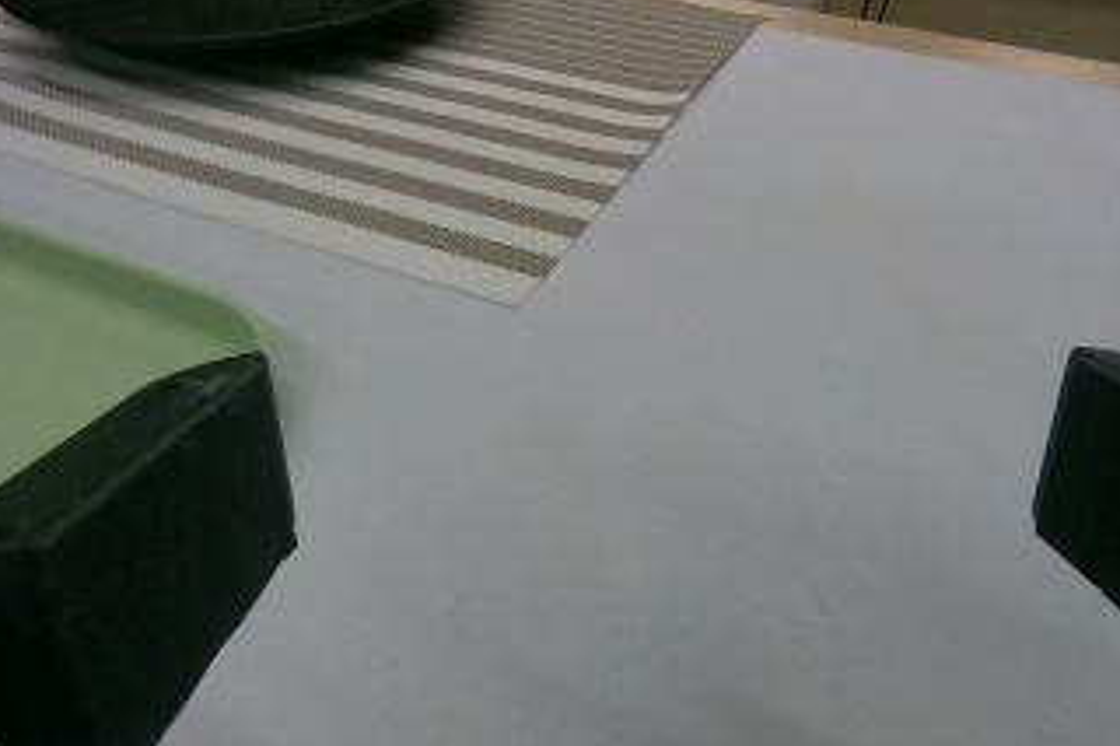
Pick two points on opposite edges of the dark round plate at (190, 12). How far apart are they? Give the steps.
True size ≈ 15.6 cm
Edge pixels: (5, 10), (397, 10)
Size in pixels = 397 − 5 = 392 px
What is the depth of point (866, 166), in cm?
27.1
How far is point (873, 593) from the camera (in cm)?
14.8
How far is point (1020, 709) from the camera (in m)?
0.13
